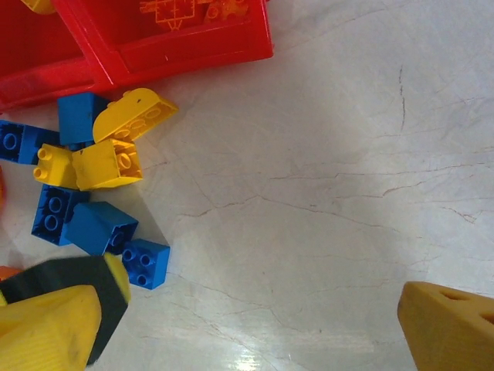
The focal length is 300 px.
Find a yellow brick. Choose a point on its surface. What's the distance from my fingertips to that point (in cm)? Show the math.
Where the fingertips would meet: at (248, 301), depth: about 9.3 cm
Yellow brick: at (54, 170), depth: about 24.9 cm
Forward = object depth - fingertip depth = 24.9 - 9.3 = 15.6 cm
Right of the fingertips: about -15.8 cm
Down from the fingertips: about -4.8 cm
Distance = sqrt(forward^2 + right^2 + down^2) = sqrt(15.6^2 + (-15.8)^2 + (-4.8)^2) = 22.7 cm
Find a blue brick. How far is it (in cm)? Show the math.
Position in the image: (144, 258)
Edge pixels: (122, 258), (166, 269)
Span in the image = sqrt((166 - 122)^2 + (269 - 258)^2) = 45 px
Physical span: about 3.6 cm
Depth = focal length * physical span / span in the image = 300 * 3.6 / 45 = 24.0 cm
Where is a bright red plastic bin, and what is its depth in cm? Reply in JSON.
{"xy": [98, 46], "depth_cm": 20.7}
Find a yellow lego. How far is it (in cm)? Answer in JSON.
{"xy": [131, 116], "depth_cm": 22.7}
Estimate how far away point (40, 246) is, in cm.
28.6
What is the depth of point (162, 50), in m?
0.210
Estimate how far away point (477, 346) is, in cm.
6.4
